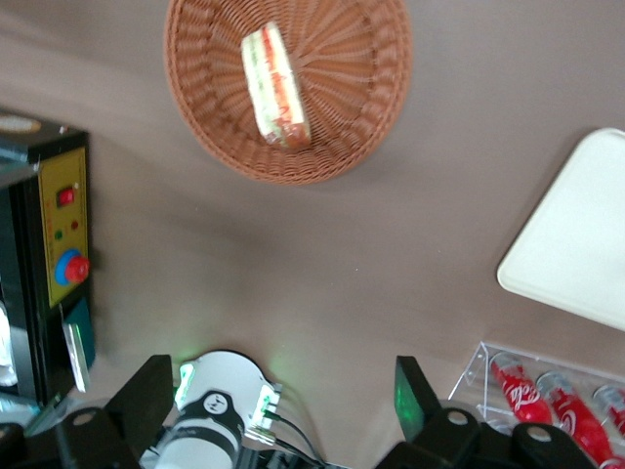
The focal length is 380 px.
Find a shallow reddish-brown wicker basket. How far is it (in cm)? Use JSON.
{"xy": [362, 87], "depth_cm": 49.8}
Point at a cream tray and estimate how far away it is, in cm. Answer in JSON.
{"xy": [586, 254], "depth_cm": 57.6}
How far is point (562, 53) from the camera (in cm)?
46.6
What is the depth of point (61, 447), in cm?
9.4
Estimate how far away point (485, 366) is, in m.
0.681
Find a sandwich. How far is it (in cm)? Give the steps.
Pixel: (275, 87)
Endpoints: (249, 96), (295, 82)
Apparent span = sqrt((295 - 249)^2 + (96 - 82)^2) = 48 px
True span: about 5.6 cm
Distance from the camera = focal length * true span / apparent span = 380 * 5.6 / 48 = 44.3 cm
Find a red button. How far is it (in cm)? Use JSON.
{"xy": [79, 270], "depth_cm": 60.7}
